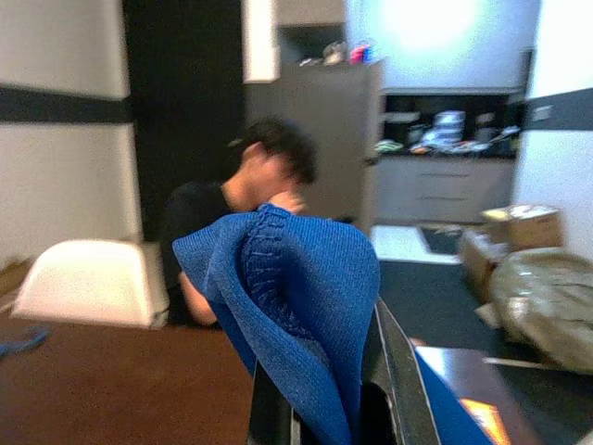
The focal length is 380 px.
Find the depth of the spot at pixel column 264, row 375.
Looks like 0.071 m.
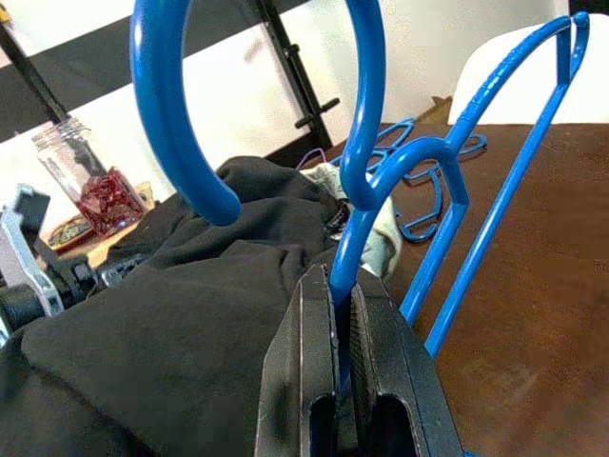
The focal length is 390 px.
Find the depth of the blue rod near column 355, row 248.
Looks like 0.093 m.
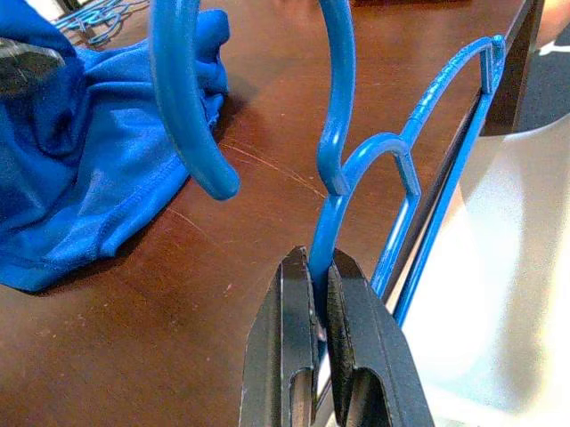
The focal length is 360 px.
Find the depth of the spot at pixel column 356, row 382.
Looks like 0.067 m.
